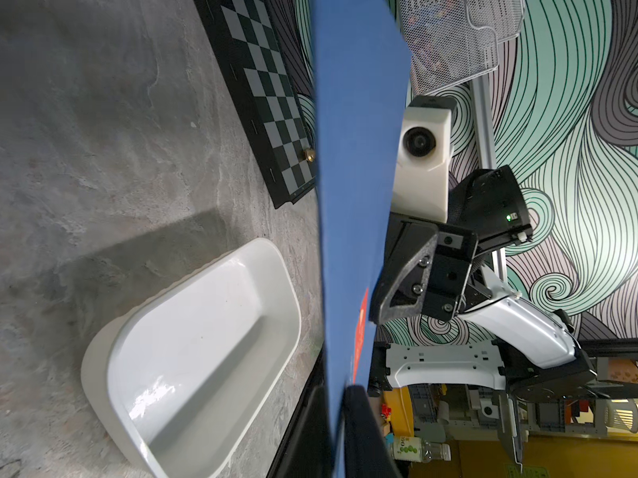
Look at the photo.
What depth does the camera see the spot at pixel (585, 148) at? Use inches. The distance from the camera to the spot at pixel (585, 148) comes out to 20.9 in.
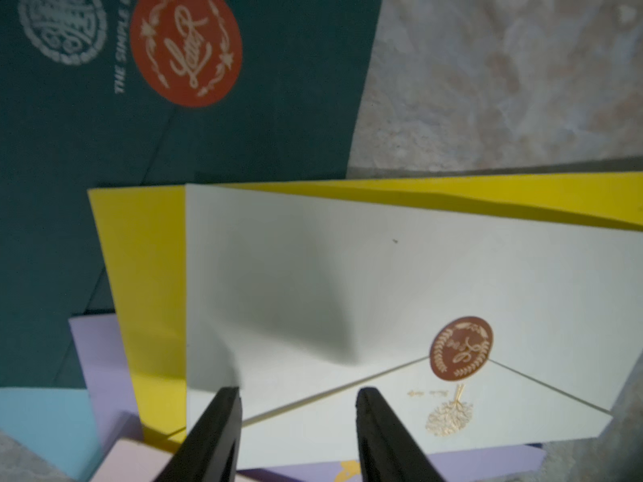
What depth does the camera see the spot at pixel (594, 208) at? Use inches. The distance from the camera to the spot at pixel (594, 208) comes out to 4.9 in.
